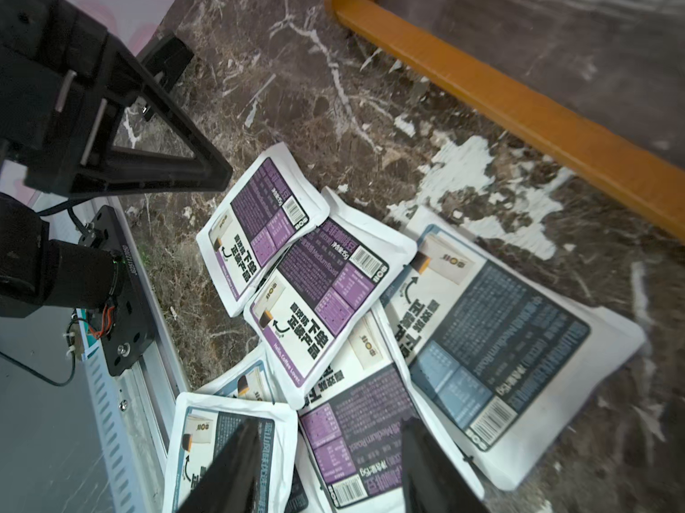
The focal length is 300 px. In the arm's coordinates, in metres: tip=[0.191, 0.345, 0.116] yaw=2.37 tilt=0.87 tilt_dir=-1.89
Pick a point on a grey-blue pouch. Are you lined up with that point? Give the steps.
Grey-blue pouch: at (496, 337)
Spot straight below the gripper: (402, 402)
Offset right in the picture ≈ 0.052 m
Offset up in the picture ≈ 0.033 m
Picture right, in the arm's axes = (cos(yaw), sin(yaw)) = (cos(2.37), sin(2.37)) = (-0.717, 0.697)
Picture up, in the arm's axes = (-sin(yaw), cos(yaw)) = (-0.697, -0.717)
Move = offset right × picture right + offset up × picture up = 0.052 × (-0.717, 0.697) + 0.033 × (-0.697, -0.717) = (-0.060, 0.013) m
Goal = tip + move = (0.191, 0.345) + (-0.060, 0.013) = (0.131, 0.358) m
Length of the move = √((-0.060)² + 0.013²) = 0.061 m
Lined up (within 0.02 m)? 0.061 ≥ 0.02, so no
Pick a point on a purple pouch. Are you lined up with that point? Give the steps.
Purple pouch: at (356, 432)
Spot straight below the gripper: (402, 402)
Offset right in the picture ≈ -0.030 m
Offset up in the picture ≈ -0.018 m
Picture right, in the arm's axes = (cos(yaw), sin(yaw)) = (cos(2.37), sin(2.37)) = (-0.717, 0.697)
Picture up, in the arm's axes = (-sin(yaw), cos(yaw)) = (-0.697, -0.717)
Move = offset right × picture right + offset up × picture up = -0.030 × (-0.717, 0.697) + (-0.018) × (-0.697, -0.717) = (0.034, -0.008) m
Goal = tip + move = (0.191, 0.345) + (0.034, -0.008) = (0.225, 0.337) m
Length of the move = √(0.034² + (-0.008)²) = 0.035 m
Lined up (within 0.02 m)? 0.035 ≥ 0.02, so no
